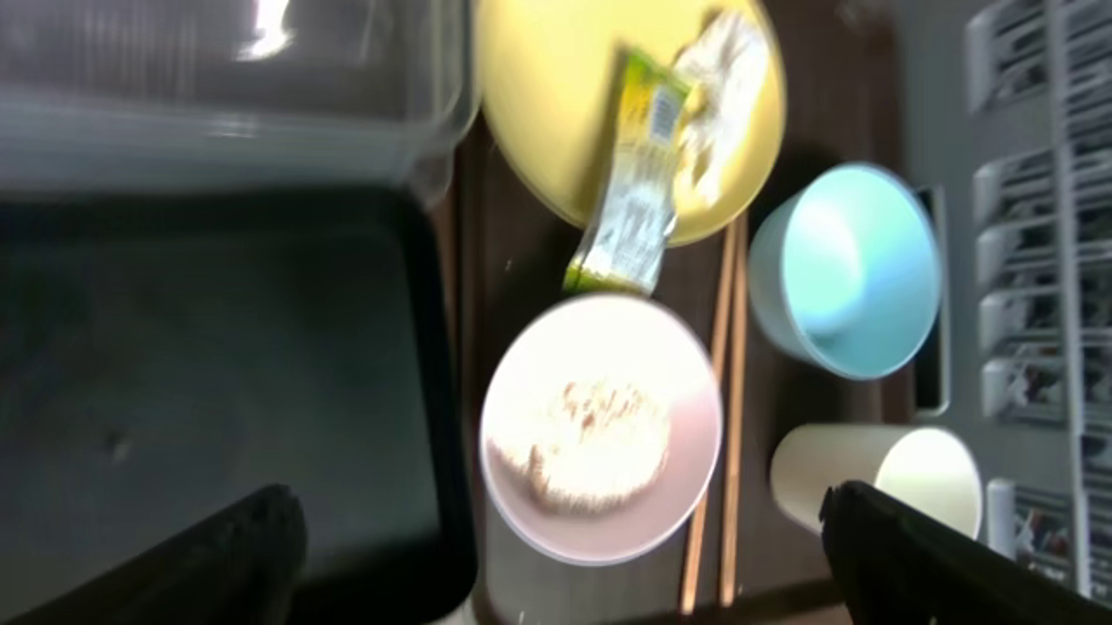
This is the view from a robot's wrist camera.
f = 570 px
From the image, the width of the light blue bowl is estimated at 119 mm.
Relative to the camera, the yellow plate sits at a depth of 301 mm.
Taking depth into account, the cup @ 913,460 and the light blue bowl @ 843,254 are 136 mm apart.
